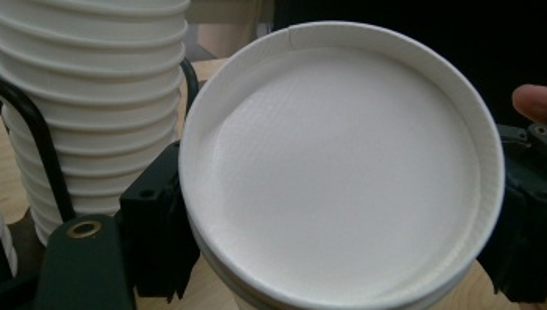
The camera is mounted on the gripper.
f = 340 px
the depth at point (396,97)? ~0.086 meters.
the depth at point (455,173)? ~0.077 meters.
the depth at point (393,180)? ~0.079 meters.
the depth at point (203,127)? ~0.084 meters.
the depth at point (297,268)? ~0.073 meters.
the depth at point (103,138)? ~0.170 meters.
